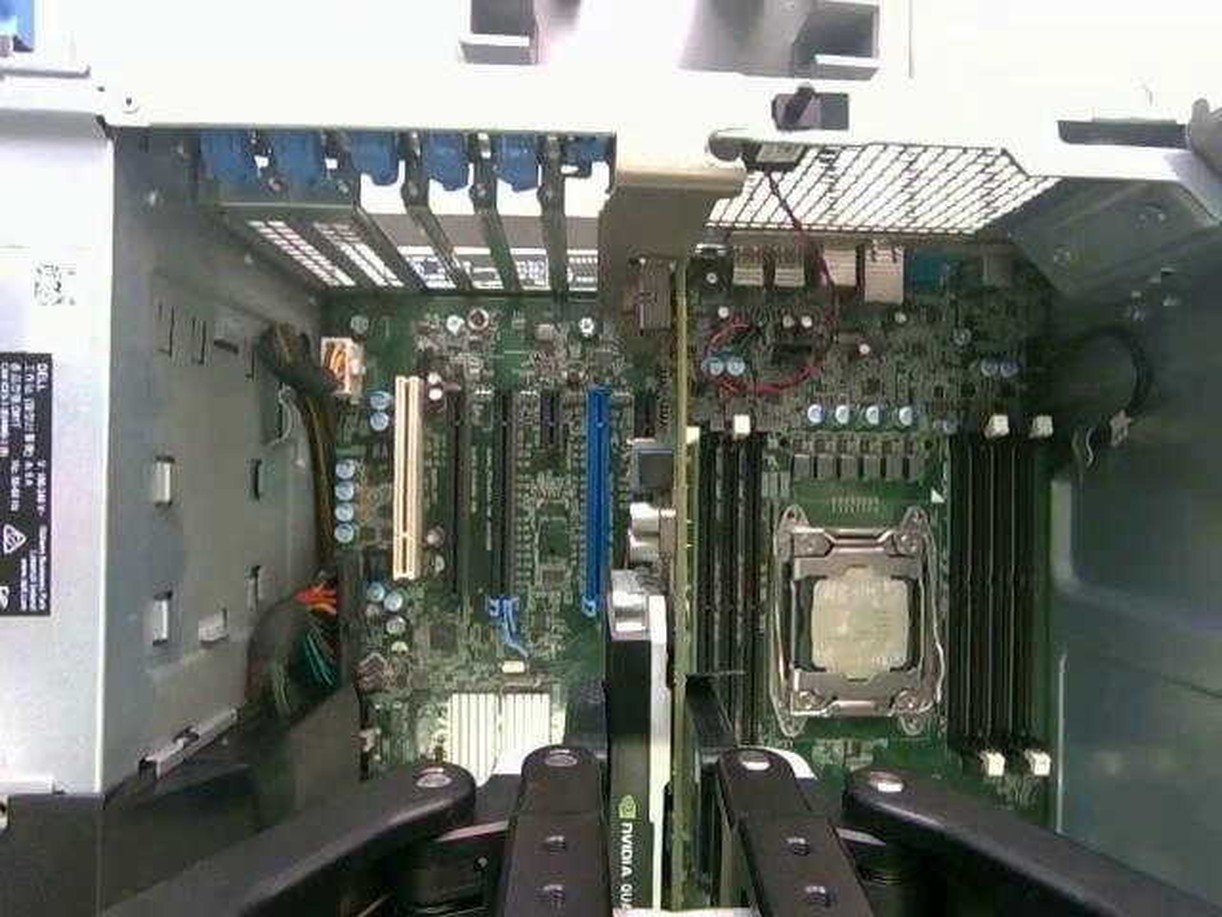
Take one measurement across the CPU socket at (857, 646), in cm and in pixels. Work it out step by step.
Real span ≈ 8.2 cm
Opposite edges: (857, 530), (857, 715)
Apparent span = 715 - 530 = 185 px
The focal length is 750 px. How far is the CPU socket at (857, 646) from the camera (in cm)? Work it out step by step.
Depth = focal length * real span / apparent span = 750 * 8.2 / 185 = 33.2 cm
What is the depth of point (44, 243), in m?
0.18
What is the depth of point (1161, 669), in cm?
27.5
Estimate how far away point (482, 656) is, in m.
0.33
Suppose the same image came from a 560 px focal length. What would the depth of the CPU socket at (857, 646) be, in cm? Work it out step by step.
Depth = focal length * real span / apparent span = 560 * 8.2 / 185 = 24.8 cm
